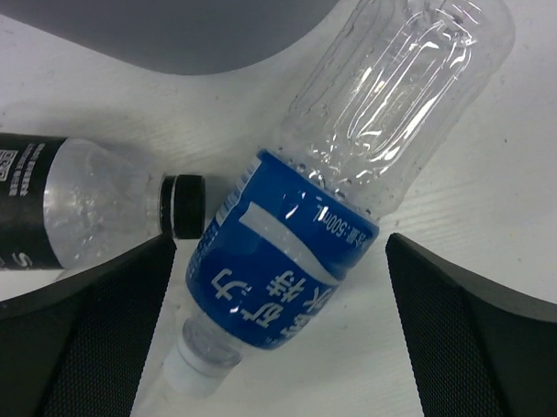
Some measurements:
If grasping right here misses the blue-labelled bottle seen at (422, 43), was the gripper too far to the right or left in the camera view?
left
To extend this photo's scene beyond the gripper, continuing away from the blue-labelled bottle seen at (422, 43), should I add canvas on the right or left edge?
left
